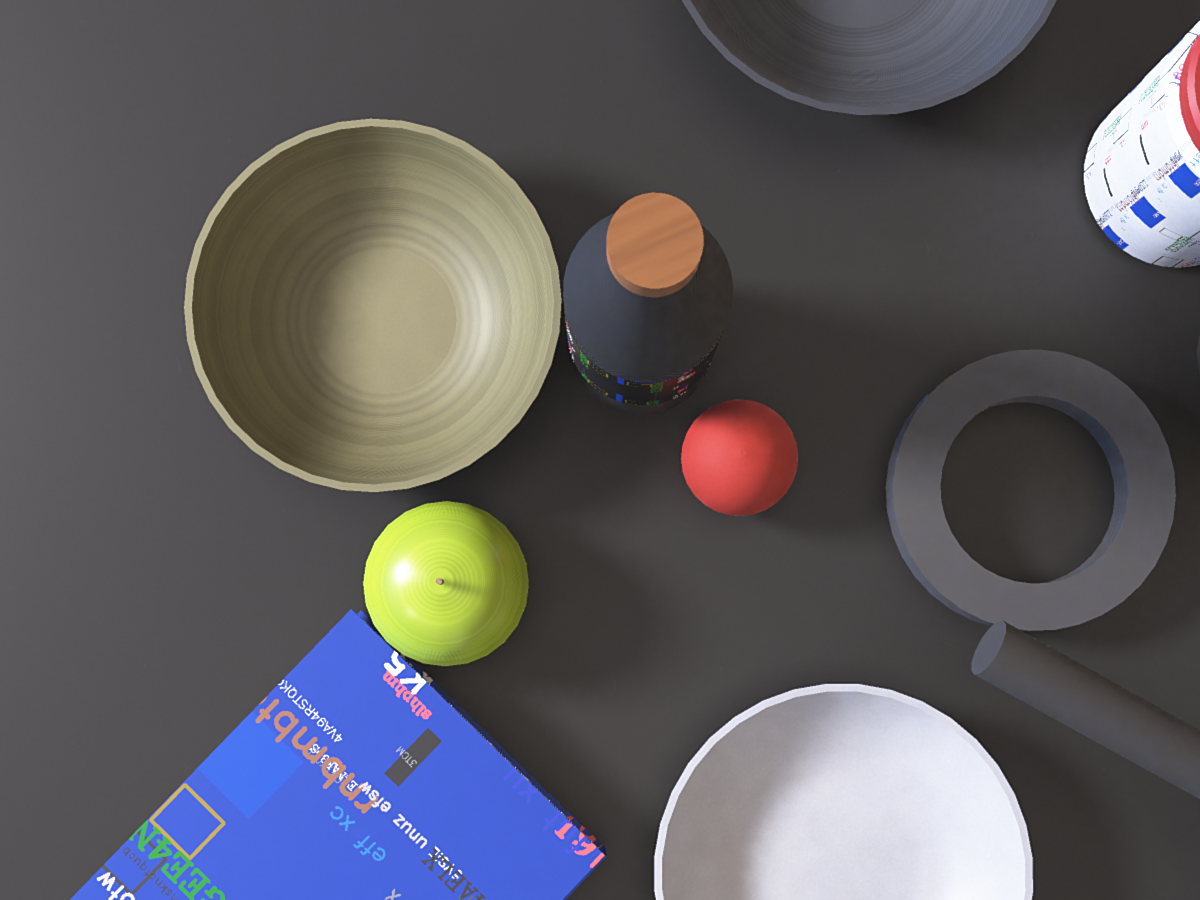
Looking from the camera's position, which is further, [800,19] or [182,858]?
[800,19]

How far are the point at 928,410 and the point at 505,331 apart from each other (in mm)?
175

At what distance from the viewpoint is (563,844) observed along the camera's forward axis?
32.74 inches

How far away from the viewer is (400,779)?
0.834 meters

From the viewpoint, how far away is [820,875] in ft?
2.825

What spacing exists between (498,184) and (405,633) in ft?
0.598

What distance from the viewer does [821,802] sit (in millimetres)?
864

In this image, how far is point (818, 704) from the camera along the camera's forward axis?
2.780ft

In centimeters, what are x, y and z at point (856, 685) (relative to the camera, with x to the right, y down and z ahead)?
(10.2, 9.3, 84.0)

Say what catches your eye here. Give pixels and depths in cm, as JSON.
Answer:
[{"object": "bottle", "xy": [646, 305], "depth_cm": 68.7}, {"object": "bowl", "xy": [372, 305], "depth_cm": 88.2}]

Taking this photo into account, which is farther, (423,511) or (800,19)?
(800,19)

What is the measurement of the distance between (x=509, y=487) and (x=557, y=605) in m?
0.053

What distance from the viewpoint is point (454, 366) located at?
0.879m

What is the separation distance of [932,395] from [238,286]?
0.285 m

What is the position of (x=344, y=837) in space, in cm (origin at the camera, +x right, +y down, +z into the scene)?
(-10.0, 15.2, 83.2)

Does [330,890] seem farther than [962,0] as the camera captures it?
No

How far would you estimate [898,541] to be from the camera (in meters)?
0.869

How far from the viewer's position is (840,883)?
0.861m
